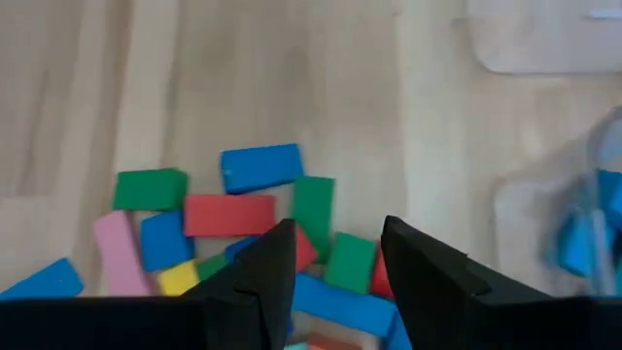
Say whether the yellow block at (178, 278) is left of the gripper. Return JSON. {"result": true}
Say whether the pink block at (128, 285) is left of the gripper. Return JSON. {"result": true}
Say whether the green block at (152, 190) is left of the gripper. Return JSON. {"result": true}
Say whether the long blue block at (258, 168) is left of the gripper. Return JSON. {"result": true}
